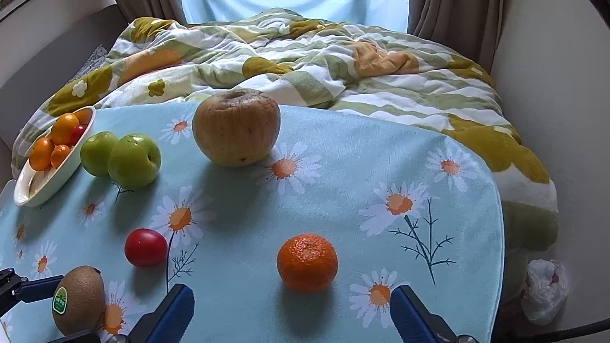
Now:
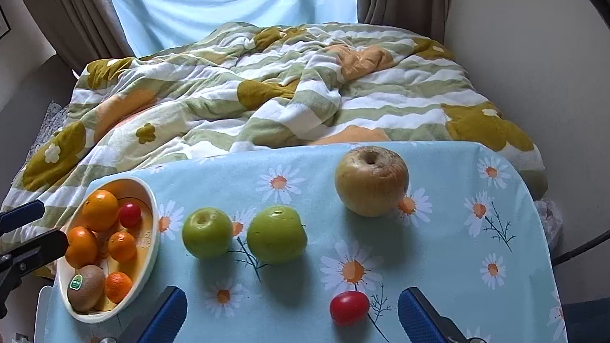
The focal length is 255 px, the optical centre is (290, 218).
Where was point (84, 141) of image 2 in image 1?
[109, 84]
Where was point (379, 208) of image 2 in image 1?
[217, 150]
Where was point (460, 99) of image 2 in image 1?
[478, 117]
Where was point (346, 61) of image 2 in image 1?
[364, 57]
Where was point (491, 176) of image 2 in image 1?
[446, 171]
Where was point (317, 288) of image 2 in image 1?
[145, 223]
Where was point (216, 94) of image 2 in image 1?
[226, 64]
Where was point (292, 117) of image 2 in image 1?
[271, 91]
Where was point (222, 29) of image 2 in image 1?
[267, 12]
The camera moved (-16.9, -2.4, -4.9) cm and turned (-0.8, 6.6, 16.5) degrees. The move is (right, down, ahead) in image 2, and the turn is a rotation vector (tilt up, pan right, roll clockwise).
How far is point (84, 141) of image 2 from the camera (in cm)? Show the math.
In image 1: (109, 84)
Lens distortion: too large to triangulate
Depth ≈ 63.7 cm
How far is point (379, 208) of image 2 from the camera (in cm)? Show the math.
In image 1: (217, 150)
Lens distortion: small
Corrected for the turn = (217, 150) rotated by (0.8, -6.6, -16.5) degrees = (166, 172)
Disparity in x = 166 - 379 = -213 px
Pixels from centre = 166 - 290 = -124 px
Depth = (focal length × move right - pixels from centre × move ahead) / disparity = (255 × (-16.9) - (-124) × (-4.9)) / (-213) = (-4309.5 - 607.6) / (-213) = -4917.1 / (-213) = 23.1 cm
